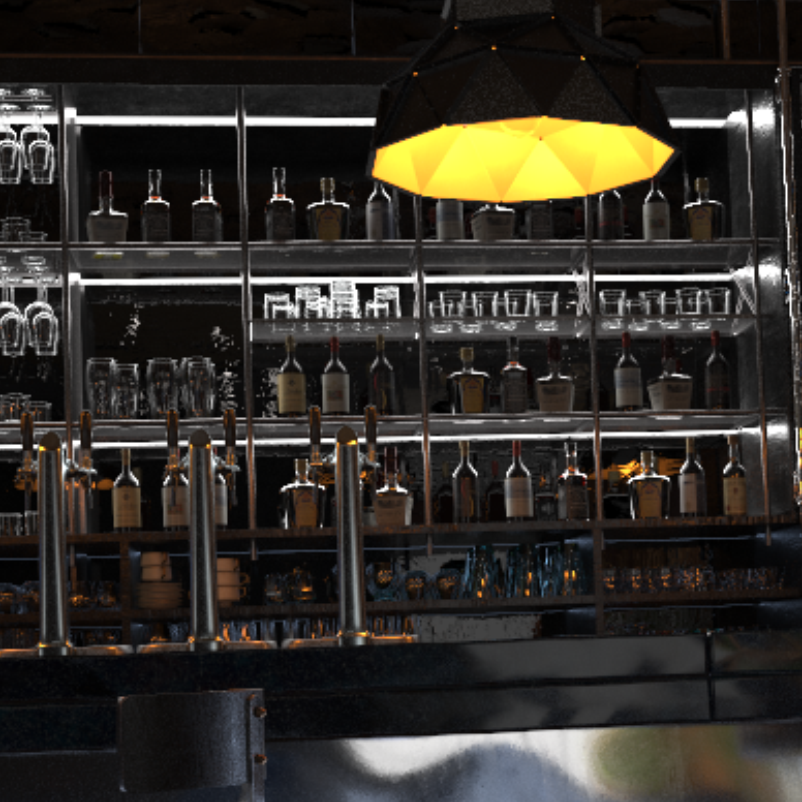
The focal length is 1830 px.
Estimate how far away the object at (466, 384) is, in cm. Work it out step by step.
Edges: (469, 344), (469, 415)
True span ≈ 23.6 cm
Span in the image = 415 − 344 = 71 px
Depth = focal length × true span ÷ span in the image = 1830 × 23.6 ÷ 71 = 608.3 cm
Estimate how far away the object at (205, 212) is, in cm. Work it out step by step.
Edges: (206, 169), (208, 246)
True span ≈ 25.3 cm
Span in the image = √((208 − 206)² + (246 − 169)²) = 77 px
Depth = focal length × true span ÷ span in the image = 1830 × 25.3 ÷ 77 = 601.3 cm
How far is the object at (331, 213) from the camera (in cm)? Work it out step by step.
Edges: (328, 176), (328, 242)
True span ≈ 22.0 cm
Span in the image = 242 − 176 = 66 px
Depth = focal length × true span ÷ span in the image = 1830 × 22.0 ÷ 66 = 610.0 cm
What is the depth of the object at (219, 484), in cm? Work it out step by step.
Edges: (219, 455), (223, 528)
True span ≈ 24.0 cm
Span in the image = √((223 − 219)² + (528 − 455)²) = 73 px
Depth = focal length × true span ÷ span in the image = 1830 × 24.0 ÷ 73 = 601.6 cm
